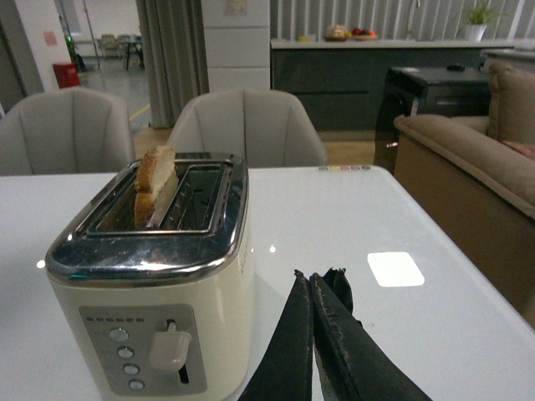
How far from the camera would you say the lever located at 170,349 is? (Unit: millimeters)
Around 228 millimeters.
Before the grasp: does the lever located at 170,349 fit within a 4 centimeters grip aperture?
Yes.
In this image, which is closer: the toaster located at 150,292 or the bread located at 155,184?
The toaster.
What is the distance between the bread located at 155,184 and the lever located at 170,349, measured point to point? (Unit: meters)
Around 0.154 meters.
